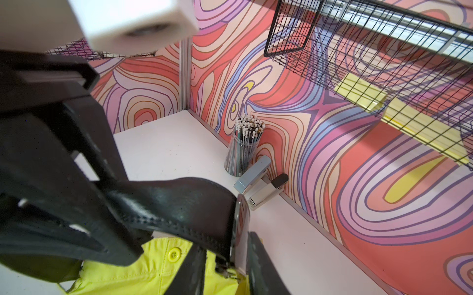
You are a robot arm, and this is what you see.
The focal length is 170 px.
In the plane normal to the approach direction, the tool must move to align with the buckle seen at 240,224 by 7 millimeters to the right and 1 millimeter up.
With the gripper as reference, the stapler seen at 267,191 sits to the right.
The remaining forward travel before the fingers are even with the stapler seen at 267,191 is 333 millimeters.
